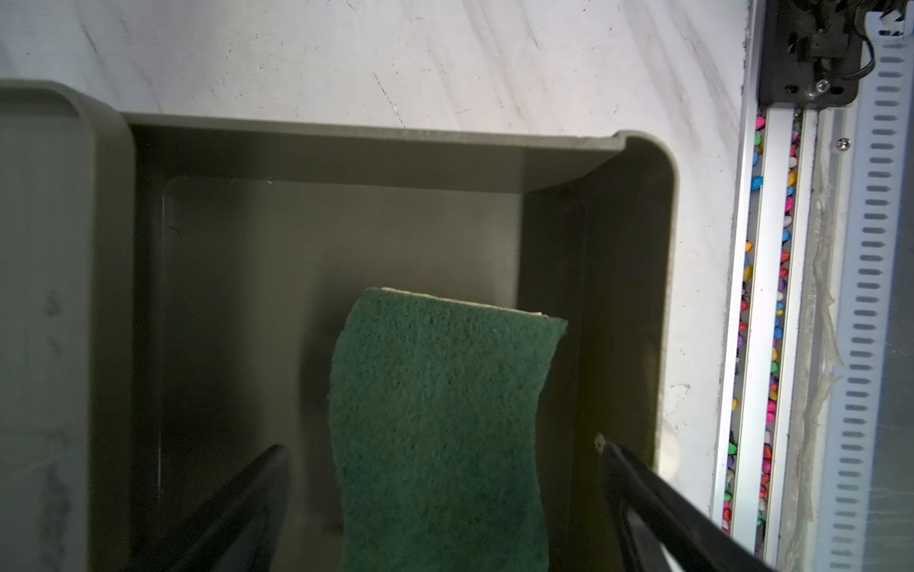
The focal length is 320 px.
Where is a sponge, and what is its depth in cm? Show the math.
Location: (439, 370)
Opposite edges: (330, 427), (534, 443)
Apparent size = √((534 - 330)² + (443 - 427)²) = 205 px
Actual size ≈ 6.4 cm
Depth = focal length · actual size / apparent size = 320 · 6.4 / 205 = 10.0 cm
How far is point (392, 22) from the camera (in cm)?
28.6
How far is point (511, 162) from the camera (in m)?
0.10
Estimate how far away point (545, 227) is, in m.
0.14
